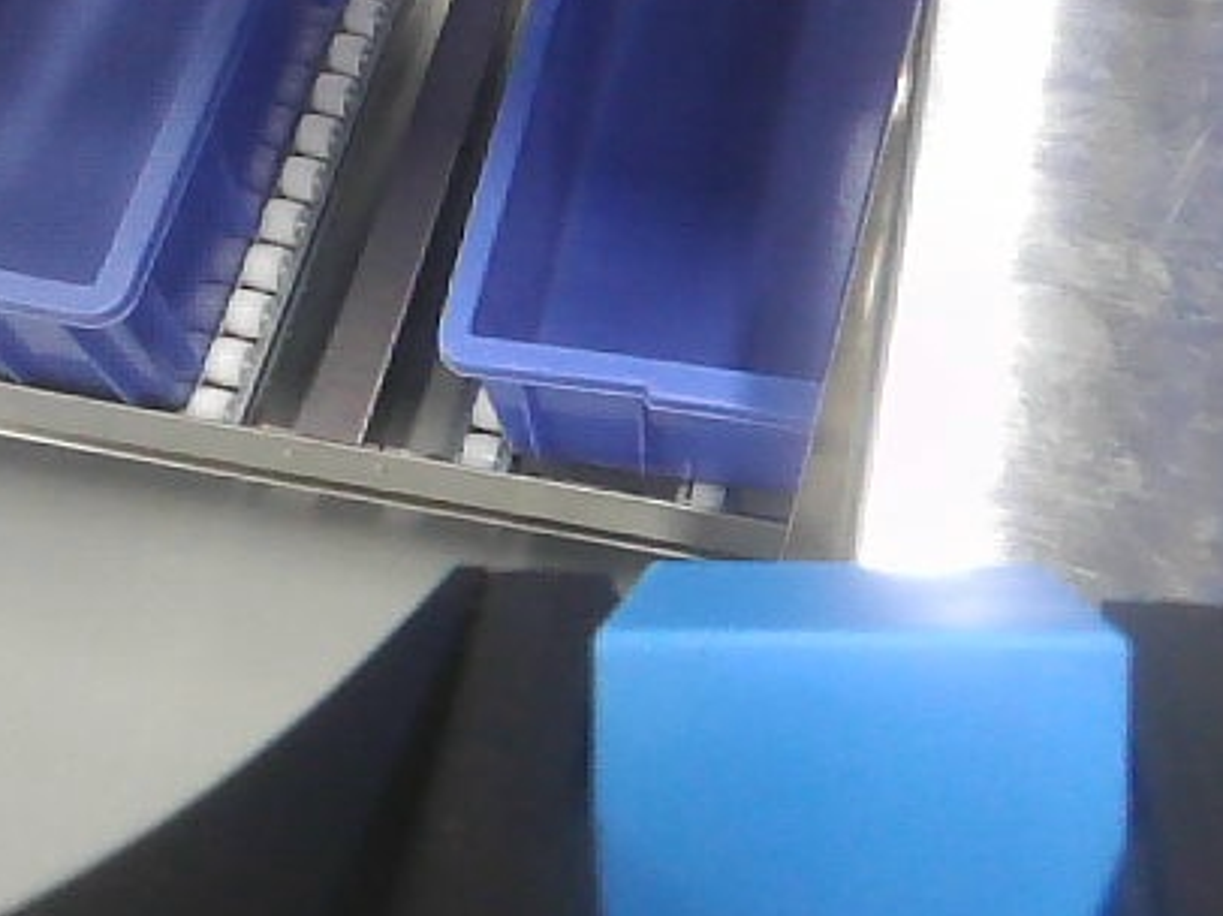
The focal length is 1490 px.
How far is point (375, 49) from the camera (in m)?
1.037
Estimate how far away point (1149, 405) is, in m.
0.329
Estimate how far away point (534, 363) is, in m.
0.747
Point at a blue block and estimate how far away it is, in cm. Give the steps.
Location: (866, 863)
Opposite edges: (596, 862), (1120, 865)
Size in pixels = √((1120 - 596)² + (865 - 862)²) = 524 px
True size ≈ 3.1 cm
Depth = focal length × true size / size in pixels = 1490 × 3.1 / 524 = 8.8 cm
